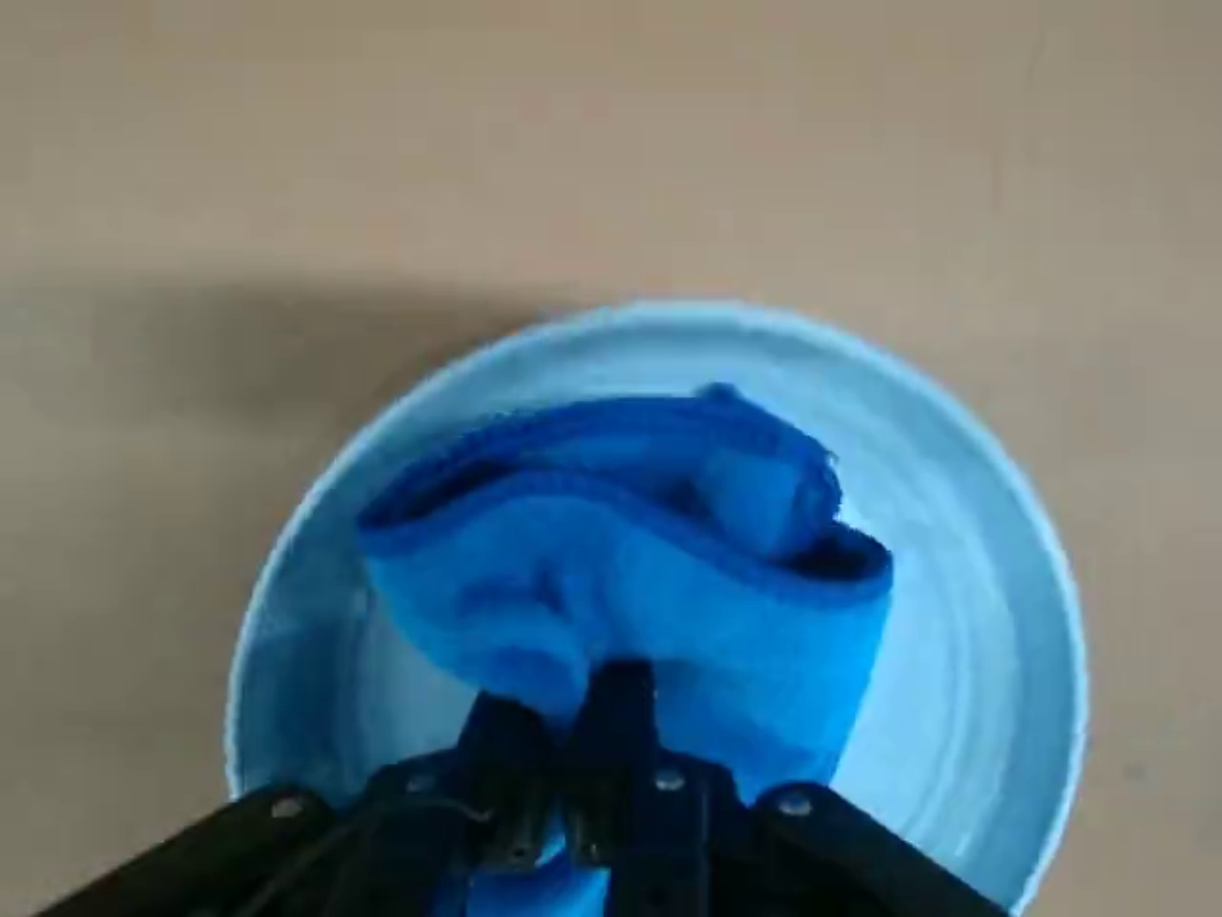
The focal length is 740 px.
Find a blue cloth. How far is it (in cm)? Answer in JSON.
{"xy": [663, 530], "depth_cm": 14.0}
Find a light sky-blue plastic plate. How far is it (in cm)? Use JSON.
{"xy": [969, 736], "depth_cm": 19.0}
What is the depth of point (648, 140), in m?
0.172
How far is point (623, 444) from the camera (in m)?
0.150
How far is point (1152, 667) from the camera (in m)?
0.205
